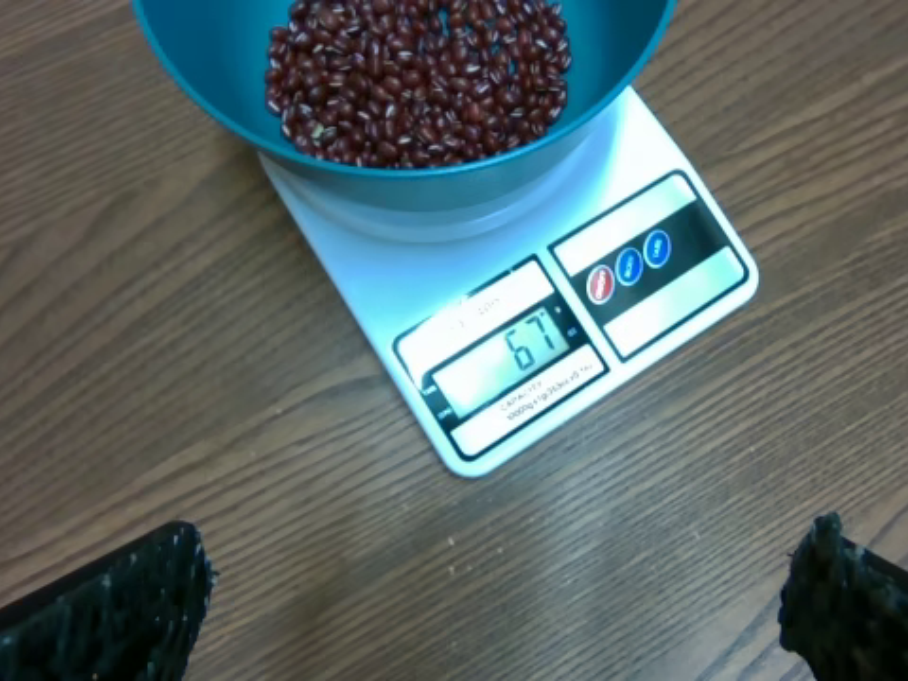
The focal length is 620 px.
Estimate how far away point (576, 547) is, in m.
0.24
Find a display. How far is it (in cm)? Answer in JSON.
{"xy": [526, 347], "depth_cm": 24.1}
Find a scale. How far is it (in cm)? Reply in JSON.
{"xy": [521, 296], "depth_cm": 24.4}
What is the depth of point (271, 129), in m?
0.22
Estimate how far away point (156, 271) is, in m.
0.26
